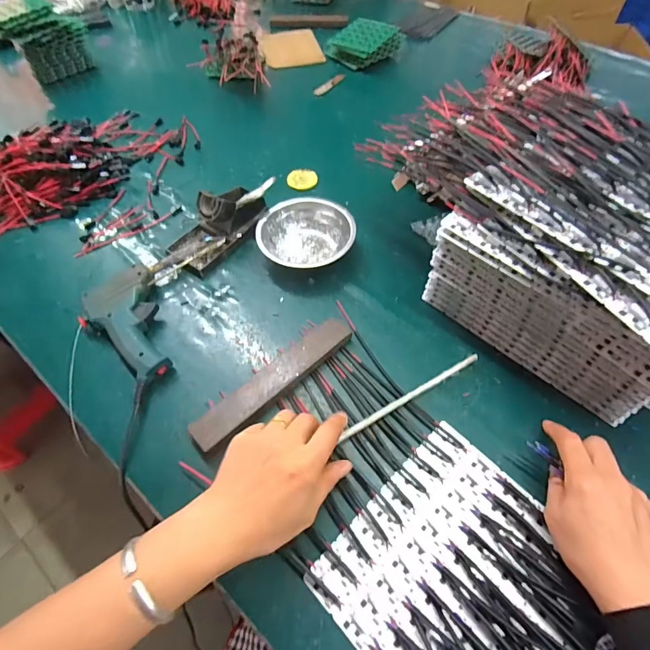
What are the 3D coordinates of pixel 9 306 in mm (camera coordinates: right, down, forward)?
(-396, -23, 484)

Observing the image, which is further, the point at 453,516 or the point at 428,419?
the point at 428,419

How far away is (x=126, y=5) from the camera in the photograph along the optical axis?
101.9 cm

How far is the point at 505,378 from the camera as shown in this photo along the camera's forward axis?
43.0 centimetres

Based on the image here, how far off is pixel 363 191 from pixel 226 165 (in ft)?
0.775

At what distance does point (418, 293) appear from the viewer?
19.42 inches

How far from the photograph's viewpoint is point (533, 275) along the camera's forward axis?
35.7 centimetres

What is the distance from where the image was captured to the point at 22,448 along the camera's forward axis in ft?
3.305

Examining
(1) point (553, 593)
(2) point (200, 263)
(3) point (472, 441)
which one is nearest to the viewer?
(1) point (553, 593)

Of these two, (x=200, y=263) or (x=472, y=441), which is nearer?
(x=472, y=441)

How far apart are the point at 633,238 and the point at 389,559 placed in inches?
13.44

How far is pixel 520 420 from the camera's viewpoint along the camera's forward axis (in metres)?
0.404

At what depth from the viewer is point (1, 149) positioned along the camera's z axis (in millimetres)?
570

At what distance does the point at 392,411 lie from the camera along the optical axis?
40.2 cm

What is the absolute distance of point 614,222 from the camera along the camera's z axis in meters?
0.336

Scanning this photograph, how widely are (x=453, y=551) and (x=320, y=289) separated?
1.039ft

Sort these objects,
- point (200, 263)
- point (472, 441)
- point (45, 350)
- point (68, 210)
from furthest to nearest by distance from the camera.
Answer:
point (68, 210) > point (200, 263) > point (45, 350) > point (472, 441)

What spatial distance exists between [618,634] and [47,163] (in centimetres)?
82.7

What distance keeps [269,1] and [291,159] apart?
707 millimetres

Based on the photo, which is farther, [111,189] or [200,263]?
[111,189]

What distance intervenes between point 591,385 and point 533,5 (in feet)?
5.791

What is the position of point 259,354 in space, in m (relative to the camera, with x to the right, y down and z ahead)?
(-0.075, 0.034, 0.444)

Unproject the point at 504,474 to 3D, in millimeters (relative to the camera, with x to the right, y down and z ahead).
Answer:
(173, 144, 372)
